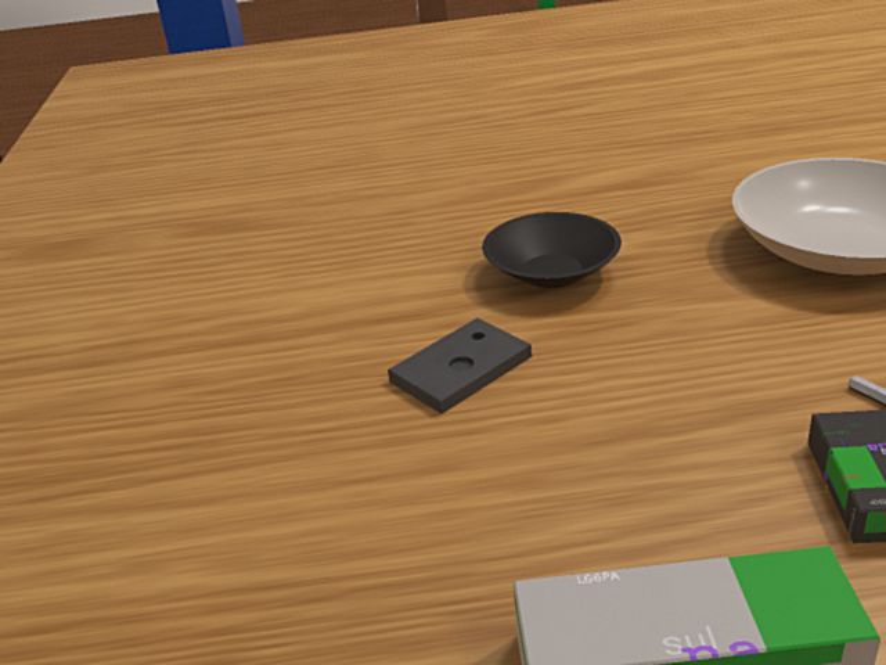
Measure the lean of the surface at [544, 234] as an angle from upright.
49°
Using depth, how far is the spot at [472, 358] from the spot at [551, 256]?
0.12m
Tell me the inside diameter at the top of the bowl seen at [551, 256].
0.07m
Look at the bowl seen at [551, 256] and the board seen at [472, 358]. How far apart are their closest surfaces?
0.03m
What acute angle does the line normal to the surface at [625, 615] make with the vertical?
0°
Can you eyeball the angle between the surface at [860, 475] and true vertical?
90°
